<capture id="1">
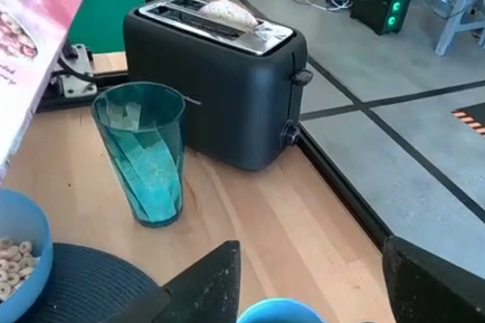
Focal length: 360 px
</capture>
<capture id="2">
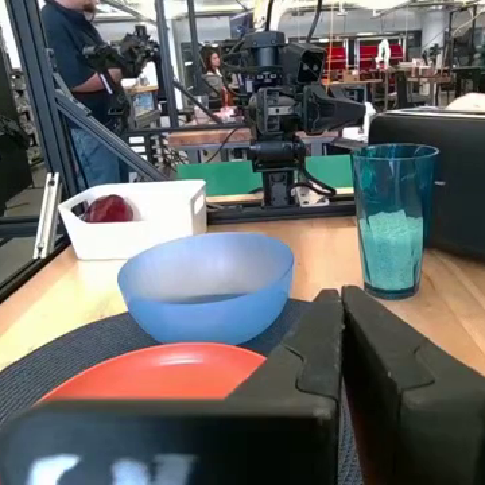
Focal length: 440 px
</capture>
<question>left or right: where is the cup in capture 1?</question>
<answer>left</answer>
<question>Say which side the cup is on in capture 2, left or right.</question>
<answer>right</answer>
